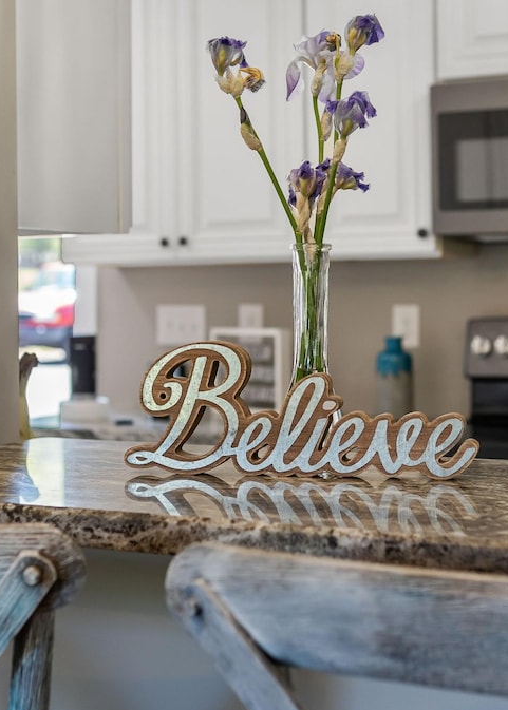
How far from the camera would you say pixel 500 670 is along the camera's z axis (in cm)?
53

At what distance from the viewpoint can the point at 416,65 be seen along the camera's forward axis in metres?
2.80

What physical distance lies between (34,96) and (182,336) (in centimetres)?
202

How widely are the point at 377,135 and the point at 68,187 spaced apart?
4.87 feet

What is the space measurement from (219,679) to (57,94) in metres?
0.85

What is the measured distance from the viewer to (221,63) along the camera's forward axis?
1.09 metres

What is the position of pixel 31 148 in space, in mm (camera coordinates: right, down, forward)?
(-305, -283, 1479)

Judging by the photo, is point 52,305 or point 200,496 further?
point 52,305

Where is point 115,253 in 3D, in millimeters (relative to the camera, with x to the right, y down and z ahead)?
(-404, -296, 3165)

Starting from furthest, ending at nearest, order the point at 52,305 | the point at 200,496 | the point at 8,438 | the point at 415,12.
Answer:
the point at 52,305 → the point at 415,12 → the point at 8,438 → the point at 200,496

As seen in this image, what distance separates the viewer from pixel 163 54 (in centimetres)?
310

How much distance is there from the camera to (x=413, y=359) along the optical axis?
3.17 m

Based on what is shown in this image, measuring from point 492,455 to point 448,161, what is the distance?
2.41 feet

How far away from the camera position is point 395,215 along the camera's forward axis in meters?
2.84

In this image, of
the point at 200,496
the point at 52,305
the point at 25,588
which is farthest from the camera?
the point at 52,305

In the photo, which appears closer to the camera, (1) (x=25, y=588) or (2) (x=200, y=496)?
(1) (x=25, y=588)

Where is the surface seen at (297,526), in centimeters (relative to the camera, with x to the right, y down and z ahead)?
(3, 13, 80)

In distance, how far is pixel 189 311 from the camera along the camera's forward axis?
3.43 m

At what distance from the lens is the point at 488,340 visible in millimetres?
2837

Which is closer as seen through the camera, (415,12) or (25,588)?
(25,588)

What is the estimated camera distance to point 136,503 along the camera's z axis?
2.96 feet

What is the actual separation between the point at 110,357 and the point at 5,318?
217 cm

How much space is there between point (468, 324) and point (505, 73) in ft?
2.09
